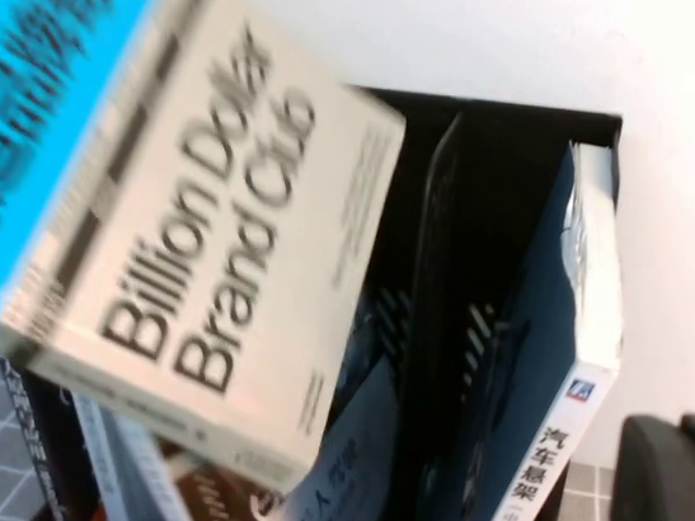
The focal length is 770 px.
How far is the surface at (658, 519) from where the picture was taken?
[1] 0.05 m
[2] 0.09 m
=> [2] 0.09 m
Which one is deeper in the image, the surface at (599, 299) or the surface at (549, 97)?
[1] the surface at (549, 97)
[2] the surface at (599, 299)
=> [1] the surface at (549, 97)
Give me the depth of the surface at (433, 195).
[1] 0.40 m
[2] 0.60 m
[3] 0.88 m
[4] 1.31 m
=> [1] 0.40 m
How far is the surface at (545, 90) from where the picture was taken?
[1] 0.83 m
[2] 0.44 m
[3] 0.23 m
[4] 1.57 m
=> [2] 0.44 m
Tell me the distance between the surface at (599, 299) and the surface at (92, 491).
[1] 0.43 m
[2] 0.28 m
=> [2] 0.28 m
Is the surface at (92, 491) at less than 0.82 m from the camera?
[1] No
[2] Yes
=> [2] Yes
How far away does the surface at (558, 125) sit from the point where this was shot?
[1] 0.10 m
[2] 0.42 m
[3] 0.27 m
[4] 0.17 m
=> [2] 0.42 m
